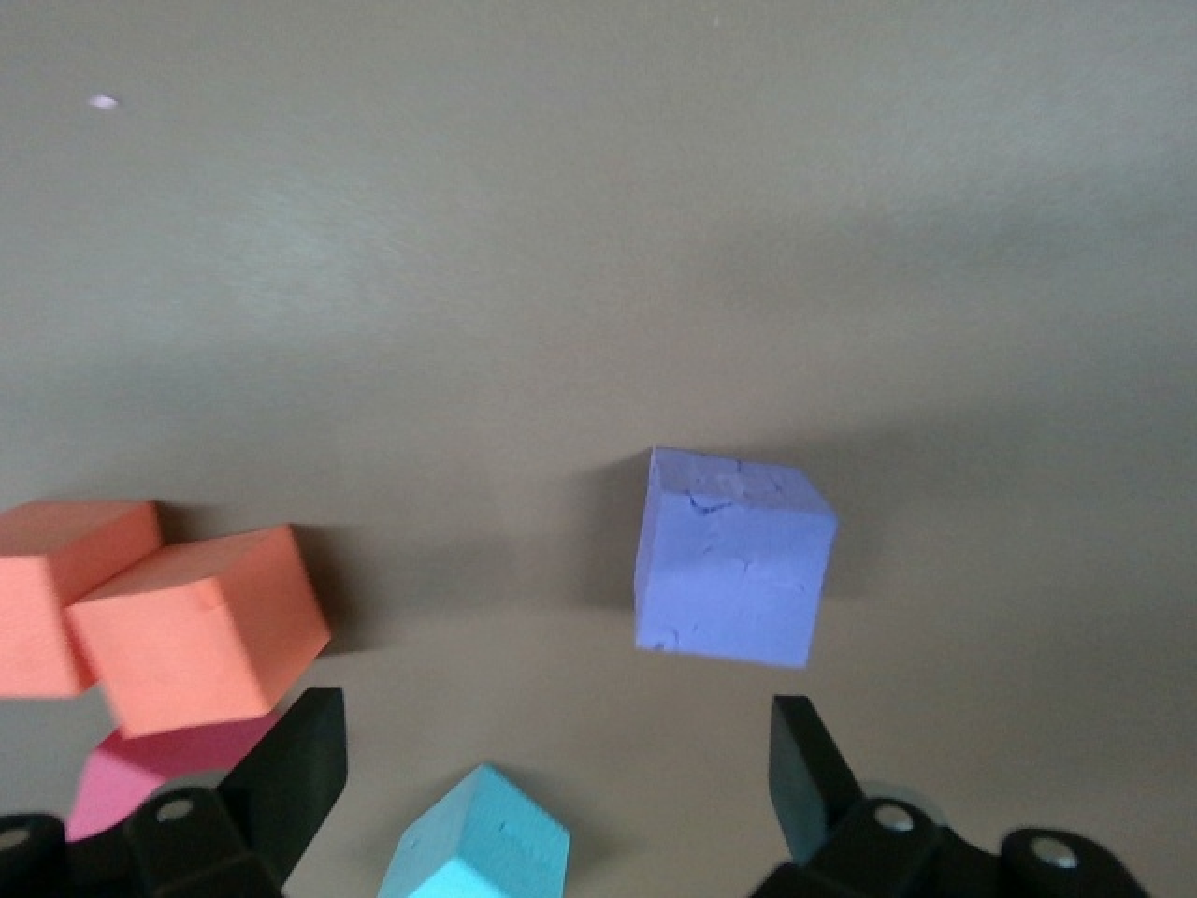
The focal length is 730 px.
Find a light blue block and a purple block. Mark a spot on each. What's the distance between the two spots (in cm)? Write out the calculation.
Light blue block: at (483, 842), depth ≈ 31.3 cm
Purple block: at (737, 534), depth ≈ 25.0 cm
Gap across the image ≈ 17.2 cm
Depth gap = 31.3 - 25.0 = 6.3 cm
Straight-line distance = √(gap across the image² + depth gap²) = √(17.2² + 6.3²) = 18.3 cm
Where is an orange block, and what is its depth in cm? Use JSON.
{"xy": [206, 631], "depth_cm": 27.2}
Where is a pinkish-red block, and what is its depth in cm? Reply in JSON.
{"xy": [126, 771], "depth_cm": 29.5}
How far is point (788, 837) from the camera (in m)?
0.133
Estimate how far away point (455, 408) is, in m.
0.304
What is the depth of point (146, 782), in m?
0.296
